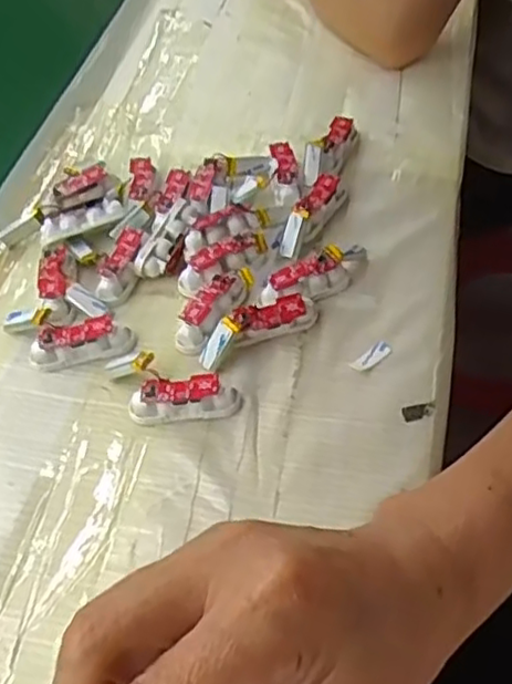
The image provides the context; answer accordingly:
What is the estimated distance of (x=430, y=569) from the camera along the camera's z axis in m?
0.23

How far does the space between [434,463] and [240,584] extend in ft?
0.75

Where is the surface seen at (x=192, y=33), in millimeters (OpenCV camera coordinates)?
(-58, -289, 703)

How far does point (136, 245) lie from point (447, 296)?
20.8cm

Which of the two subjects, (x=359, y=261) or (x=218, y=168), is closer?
(x=359, y=261)

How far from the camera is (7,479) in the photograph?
0.41 metres

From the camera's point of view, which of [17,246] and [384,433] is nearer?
[384,433]

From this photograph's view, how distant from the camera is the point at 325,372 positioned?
437mm

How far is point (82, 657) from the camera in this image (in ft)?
0.62

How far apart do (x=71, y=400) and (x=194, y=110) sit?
0.29m

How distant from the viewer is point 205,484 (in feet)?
1.31

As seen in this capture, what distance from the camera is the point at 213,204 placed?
0.52 meters

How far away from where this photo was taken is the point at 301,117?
59.7 cm

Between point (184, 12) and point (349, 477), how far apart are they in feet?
1.73

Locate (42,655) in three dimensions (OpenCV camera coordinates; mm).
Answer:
(-100, 148, 351)

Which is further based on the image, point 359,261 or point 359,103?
point 359,103

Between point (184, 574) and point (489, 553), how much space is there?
0.11 meters

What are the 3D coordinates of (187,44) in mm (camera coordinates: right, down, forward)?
(-62, -272, 686)

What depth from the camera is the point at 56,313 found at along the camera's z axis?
47.8 centimetres

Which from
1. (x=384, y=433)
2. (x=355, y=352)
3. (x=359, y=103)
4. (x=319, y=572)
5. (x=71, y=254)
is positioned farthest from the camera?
(x=359, y=103)

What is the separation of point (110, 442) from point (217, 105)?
12.78 inches

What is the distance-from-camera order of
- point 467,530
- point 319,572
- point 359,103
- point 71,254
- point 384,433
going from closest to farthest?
point 319,572, point 467,530, point 384,433, point 71,254, point 359,103

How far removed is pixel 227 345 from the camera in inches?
17.38
